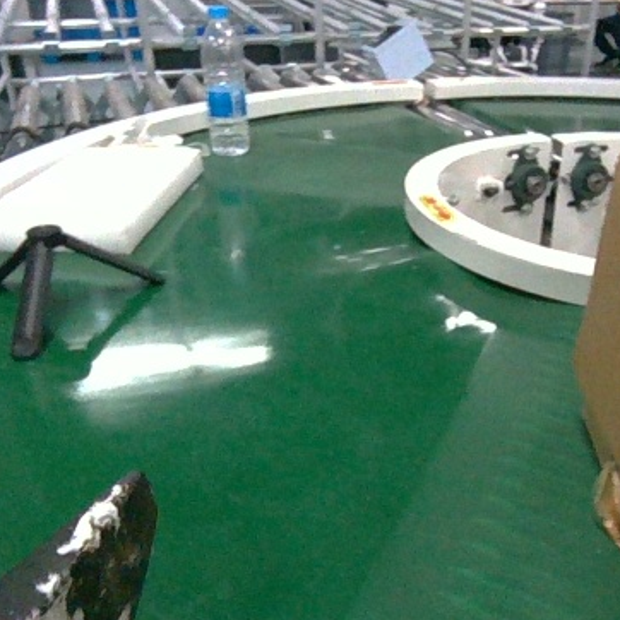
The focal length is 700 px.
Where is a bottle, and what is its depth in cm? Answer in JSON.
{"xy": [221, 47], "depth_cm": 101.1}
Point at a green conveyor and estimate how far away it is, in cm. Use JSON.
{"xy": [346, 413], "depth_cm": 50.1}
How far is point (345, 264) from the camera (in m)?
0.739
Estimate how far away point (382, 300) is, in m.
0.663
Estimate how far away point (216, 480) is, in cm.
43.7
